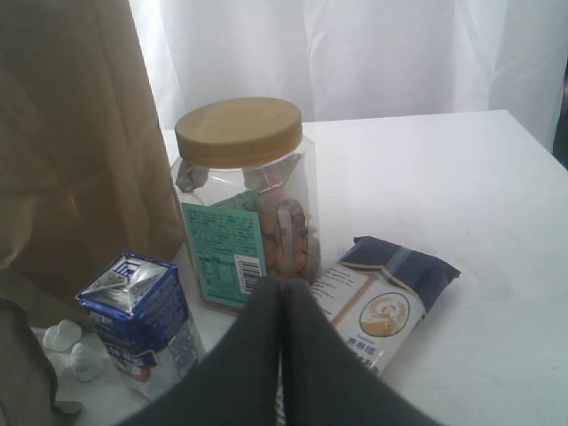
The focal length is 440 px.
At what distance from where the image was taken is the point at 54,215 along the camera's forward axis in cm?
33.8

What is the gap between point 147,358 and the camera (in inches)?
10.89

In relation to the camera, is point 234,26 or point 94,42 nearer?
point 94,42

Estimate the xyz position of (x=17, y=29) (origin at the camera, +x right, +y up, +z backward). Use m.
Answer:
(-0.161, 0.100, -0.267)

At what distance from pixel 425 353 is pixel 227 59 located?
2.067 feet

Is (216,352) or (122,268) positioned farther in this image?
(122,268)

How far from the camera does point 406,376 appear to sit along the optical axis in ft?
1.02

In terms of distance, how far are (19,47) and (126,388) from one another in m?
0.25

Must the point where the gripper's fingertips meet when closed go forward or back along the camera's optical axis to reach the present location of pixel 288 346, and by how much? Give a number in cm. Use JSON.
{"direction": "back", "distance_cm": 2.8}

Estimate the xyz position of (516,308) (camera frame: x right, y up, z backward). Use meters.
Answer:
(0.189, -0.092, -0.357)

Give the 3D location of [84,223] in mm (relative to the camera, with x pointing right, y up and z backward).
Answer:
(-154, -22, -343)

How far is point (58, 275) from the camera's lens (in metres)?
0.36

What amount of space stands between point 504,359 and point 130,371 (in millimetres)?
261

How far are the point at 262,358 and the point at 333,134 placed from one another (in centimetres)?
65.4

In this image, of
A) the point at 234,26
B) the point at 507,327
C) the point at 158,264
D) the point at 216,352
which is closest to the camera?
the point at 216,352

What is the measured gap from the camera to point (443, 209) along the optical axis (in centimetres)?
49.1

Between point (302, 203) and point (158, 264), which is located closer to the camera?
point (158, 264)

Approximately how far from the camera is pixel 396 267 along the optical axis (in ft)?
1.22

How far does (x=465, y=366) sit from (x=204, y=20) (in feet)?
2.21

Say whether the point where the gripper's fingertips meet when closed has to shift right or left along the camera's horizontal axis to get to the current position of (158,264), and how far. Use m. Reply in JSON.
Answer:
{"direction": "left", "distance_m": 0.079}

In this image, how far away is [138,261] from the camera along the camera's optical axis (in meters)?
0.29

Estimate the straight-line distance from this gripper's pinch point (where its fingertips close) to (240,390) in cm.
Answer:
5.3

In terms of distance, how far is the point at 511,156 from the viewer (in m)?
0.58

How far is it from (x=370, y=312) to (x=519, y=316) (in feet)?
0.40

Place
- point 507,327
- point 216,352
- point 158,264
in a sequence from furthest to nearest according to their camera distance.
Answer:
point 507,327, point 158,264, point 216,352

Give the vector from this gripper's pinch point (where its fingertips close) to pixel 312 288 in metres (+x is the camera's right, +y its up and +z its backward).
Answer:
(0.026, -0.048, -0.248)

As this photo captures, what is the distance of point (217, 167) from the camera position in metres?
0.31
